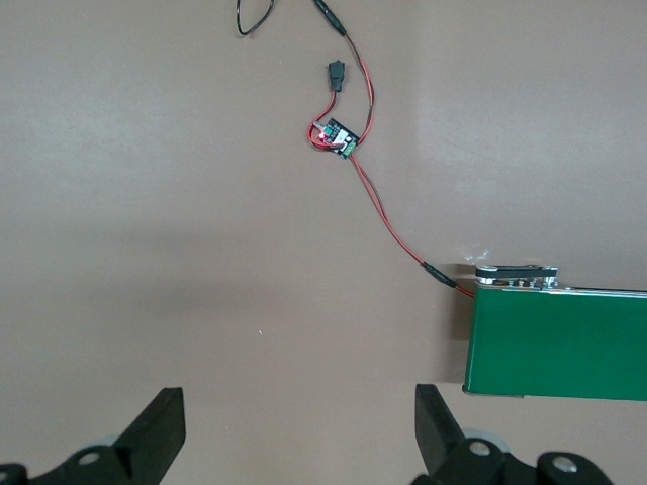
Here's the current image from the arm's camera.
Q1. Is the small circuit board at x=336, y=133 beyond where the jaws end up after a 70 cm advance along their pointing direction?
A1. no

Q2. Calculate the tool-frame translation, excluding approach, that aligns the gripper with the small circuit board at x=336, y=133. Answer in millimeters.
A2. Go 23 mm right and 184 mm up.

